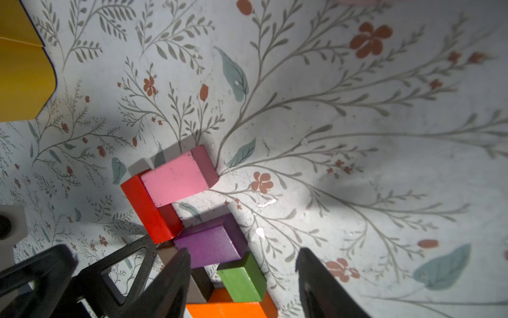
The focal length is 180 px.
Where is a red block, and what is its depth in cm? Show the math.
Pixel: (161, 221)
Opposite edges: (134, 175), (171, 239)
Apparent size = √((171 - 134)² + (239 - 175)²) = 74 px
Actual size ≈ 6.1 cm
Distance = focal length · actual size / apparent size = 180 · 6.1 / 74 = 14.8 cm
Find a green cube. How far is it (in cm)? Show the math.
Pixel: (240, 274)
Opposite edges: (227, 290), (261, 271)
Apparent size = √((261 - 227)² + (290 - 271)²) = 39 px
Actual size ≈ 3.2 cm
Distance = focal length · actual size / apparent size = 180 · 3.2 / 39 = 14.8 cm
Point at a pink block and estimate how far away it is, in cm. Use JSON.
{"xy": [186, 176], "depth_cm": 12.8}
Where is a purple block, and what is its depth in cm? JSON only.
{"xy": [214, 241], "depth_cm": 13.9}
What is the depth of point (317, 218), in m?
0.117
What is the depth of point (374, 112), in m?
0.090
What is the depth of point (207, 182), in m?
0.124
